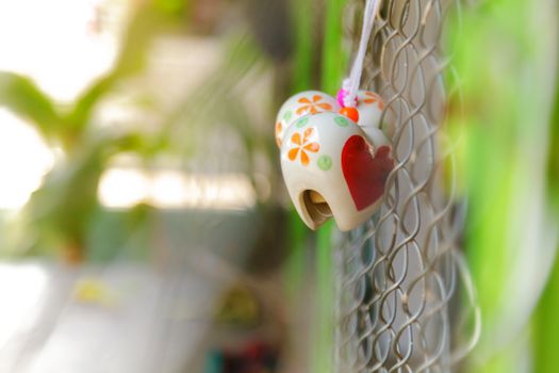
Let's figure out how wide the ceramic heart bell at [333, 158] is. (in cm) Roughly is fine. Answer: 4 centimetres
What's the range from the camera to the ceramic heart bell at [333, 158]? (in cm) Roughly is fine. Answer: 31 centimetres
